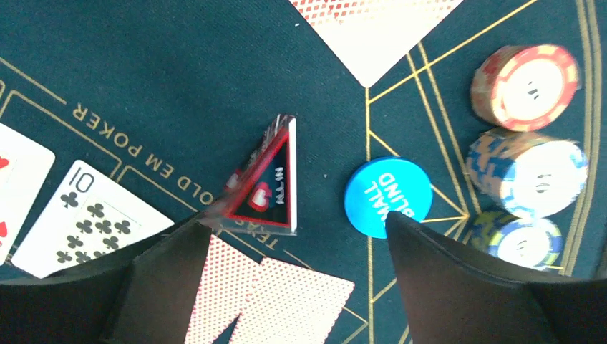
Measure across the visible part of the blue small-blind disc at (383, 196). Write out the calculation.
Physical size ≈ 5.0 cm
Edge pixels: (346, 215), (427, 175)
Size in the image = √((427 - 346)² + (215 - 175)²) = 90 px
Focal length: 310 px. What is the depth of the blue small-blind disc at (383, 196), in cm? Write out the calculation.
Distance = focal length × physical size / size in the image = 310 × 5.0 / 90 = 17.2 cm
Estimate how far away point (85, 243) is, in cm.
18.3
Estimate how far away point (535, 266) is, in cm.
17.5
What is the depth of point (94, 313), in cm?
6.5
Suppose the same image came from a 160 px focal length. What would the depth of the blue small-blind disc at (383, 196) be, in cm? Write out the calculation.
Distance = focal length × physical size / size in the image = 160 × 5.0 / 90 = 8.9 cm
